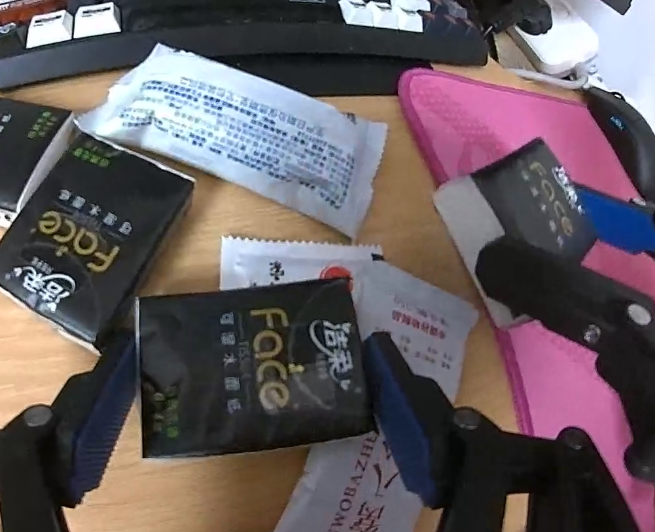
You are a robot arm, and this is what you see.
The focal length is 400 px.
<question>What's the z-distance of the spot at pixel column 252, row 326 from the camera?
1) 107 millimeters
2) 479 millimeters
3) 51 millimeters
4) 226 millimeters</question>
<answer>1</answer>
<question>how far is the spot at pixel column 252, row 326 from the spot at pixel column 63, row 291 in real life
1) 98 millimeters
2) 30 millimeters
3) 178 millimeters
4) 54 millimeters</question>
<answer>4</answer>
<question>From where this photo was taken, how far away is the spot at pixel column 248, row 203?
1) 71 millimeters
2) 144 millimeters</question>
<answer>2</answer>
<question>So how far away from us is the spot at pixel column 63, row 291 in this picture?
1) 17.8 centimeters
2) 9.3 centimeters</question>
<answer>2</answer>
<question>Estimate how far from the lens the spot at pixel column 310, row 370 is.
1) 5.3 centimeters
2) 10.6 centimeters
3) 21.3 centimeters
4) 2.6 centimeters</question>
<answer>2</answer>
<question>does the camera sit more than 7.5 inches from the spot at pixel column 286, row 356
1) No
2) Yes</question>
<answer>1</answer>
